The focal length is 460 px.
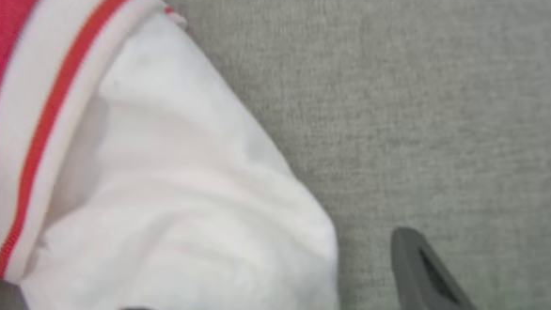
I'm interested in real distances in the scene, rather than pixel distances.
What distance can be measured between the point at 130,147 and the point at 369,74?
70mm

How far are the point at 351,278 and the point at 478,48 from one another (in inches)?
3.00

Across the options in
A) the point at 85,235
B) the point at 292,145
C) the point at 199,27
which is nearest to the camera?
the point at 85,235

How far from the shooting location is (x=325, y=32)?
0.14m

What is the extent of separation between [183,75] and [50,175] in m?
0.04

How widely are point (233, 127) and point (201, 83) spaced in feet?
0.04

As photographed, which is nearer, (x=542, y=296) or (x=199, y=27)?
(x=542, y=296)

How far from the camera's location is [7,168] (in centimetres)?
10.7

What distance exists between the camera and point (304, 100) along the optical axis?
135 mm

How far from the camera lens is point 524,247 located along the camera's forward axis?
0.11 metres

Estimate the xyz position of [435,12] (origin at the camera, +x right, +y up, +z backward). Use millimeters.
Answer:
(48, 42, -141)

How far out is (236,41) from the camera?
14.7 cm

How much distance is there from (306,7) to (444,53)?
0.04m

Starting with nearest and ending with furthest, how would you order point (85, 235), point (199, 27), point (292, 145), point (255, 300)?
1. point (255, 300)
2. point (85, 235)
3. point (292, 145)
4. point (199, 27)

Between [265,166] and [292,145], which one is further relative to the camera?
[292,145]

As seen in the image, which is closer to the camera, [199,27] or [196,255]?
[196,255]

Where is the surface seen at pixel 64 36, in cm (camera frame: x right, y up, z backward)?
(-4.4, 2.5, -10.2)

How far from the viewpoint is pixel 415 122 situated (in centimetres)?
12.7

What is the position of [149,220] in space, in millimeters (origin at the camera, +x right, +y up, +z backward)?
(-27, -14, -100)

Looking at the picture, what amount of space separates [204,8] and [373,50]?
56 millimetres

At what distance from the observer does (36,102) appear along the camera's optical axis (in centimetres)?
10.4

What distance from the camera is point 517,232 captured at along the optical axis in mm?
111

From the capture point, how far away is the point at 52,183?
4.22 inches
